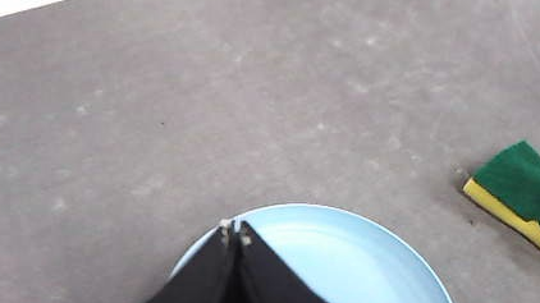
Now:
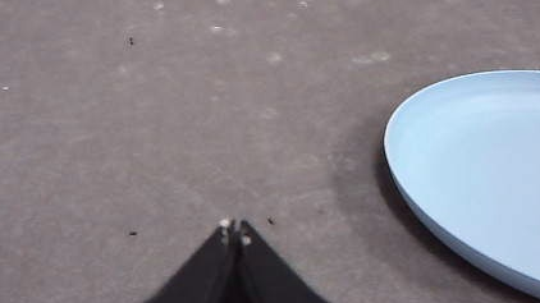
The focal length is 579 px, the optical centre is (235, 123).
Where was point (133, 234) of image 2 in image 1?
out of view
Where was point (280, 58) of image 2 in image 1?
[65, 206]
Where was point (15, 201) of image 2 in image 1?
out of view
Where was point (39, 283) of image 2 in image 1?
out of view
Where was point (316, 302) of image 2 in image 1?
on the gripper
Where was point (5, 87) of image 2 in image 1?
out of view
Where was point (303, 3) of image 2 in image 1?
[82, 112]
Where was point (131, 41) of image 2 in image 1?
out of view
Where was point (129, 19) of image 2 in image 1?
out of view
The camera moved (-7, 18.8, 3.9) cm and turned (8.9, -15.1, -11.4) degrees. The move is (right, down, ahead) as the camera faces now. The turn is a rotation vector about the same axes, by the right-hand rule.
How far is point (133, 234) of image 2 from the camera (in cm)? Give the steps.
Same point in image 1: out of view, so can't triangulate
Estimated depth ≈ 30.4 cm
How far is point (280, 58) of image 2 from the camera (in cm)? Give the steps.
Same point in image 1: (65, 206)
Lens distortion: small
Corrected for the turn = (65, 206) rotated by (-8.9, 15.1, 11.4) degrees = (197, 274)
Parallax in y = 274 - 58 = 216 px
Pixels from centre = 274 - 123 = 151 px
Depth = (focal length × move down - pixels from centre × move ahead) / parallax = (579 × 18.8 - 151 × 3.9) / 216 = (10885.2 - 588.9) / 216 = 10296.3 / 216 = 47.7 cm
